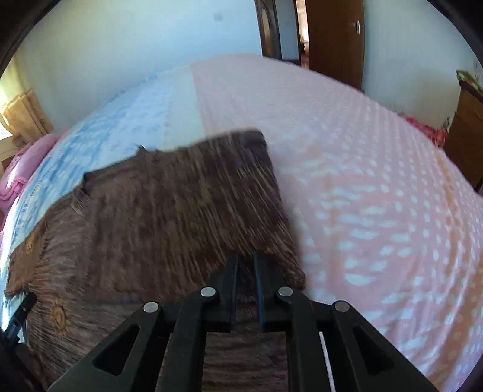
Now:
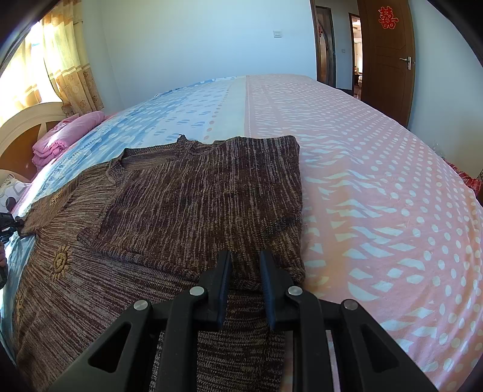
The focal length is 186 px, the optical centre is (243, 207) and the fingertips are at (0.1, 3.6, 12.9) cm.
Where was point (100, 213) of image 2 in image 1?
[79, 254]
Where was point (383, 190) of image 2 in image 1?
[359, 169]
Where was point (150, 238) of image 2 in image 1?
[139, 272]
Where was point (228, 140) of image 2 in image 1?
[189, 144]
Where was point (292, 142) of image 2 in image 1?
[257, 135]
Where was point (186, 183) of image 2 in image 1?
[157, 202]
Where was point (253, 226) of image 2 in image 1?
[240, 236]
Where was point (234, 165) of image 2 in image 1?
[201, 171]
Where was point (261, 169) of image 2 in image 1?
[231, 170]
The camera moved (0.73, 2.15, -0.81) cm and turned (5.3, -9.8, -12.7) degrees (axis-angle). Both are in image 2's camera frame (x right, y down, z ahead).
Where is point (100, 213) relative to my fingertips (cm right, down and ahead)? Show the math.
Same point in image 1: (79, 254)
Lens distortion: too large to triangulate
Depth by eye ≈ 18.6 cm
Right of the camera ≈ -18.4 cm
Down from the camera ≈ 0.7 cm
From the fingertips = (right, down, depth) - fingertips = (-18.4, 0.7, 18.6) - (0.1, 3.6, 12.9) = (-18.5, -2.9, 5.7) cm
If I closed now, would that point be between the fingertips? no
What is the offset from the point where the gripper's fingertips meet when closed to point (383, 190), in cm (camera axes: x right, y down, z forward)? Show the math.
Same point in image 1: (359, 169)
Lens distortion: too large to triangulate
Depth by eye ≈ 14.8 cm
Right of the camera ≈ 14.1 cm
Down from the camera ≈ -1.8 cm
From the fingertips = (right, down, depth) - fingertips = (14.1, -1.8, 14.8) - (0.1, 3.6, 12.9) = (14.0, -5.4, 1.9) cm
If I closed now, would that point be between the fingertips? no
